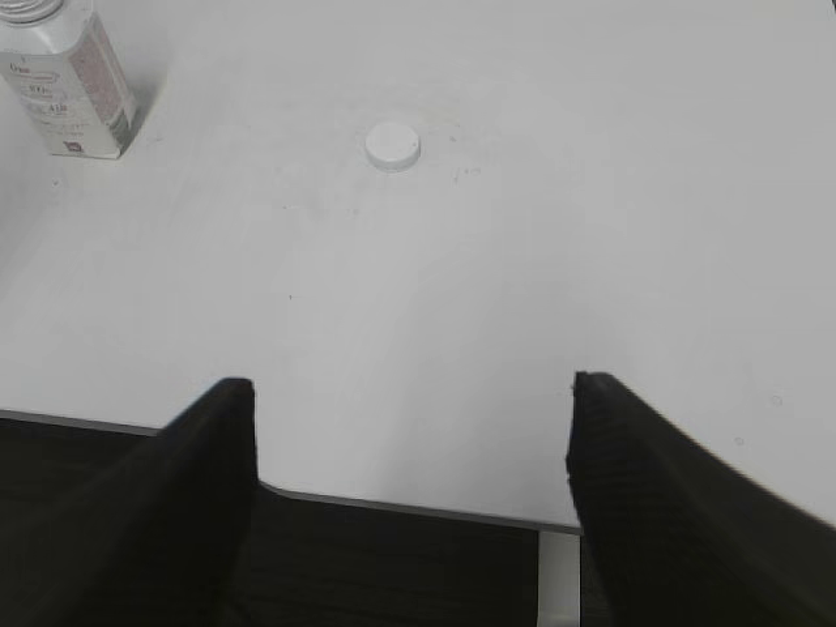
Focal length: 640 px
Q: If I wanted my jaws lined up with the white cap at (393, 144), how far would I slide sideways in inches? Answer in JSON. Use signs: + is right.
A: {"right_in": -0.3}
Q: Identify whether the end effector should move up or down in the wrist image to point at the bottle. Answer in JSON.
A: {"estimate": "up"}
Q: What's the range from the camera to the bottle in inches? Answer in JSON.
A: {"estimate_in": 15.4}
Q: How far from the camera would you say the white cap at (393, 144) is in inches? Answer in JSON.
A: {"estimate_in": 18.2}
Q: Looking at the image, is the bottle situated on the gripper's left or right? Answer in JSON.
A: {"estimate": "left"}
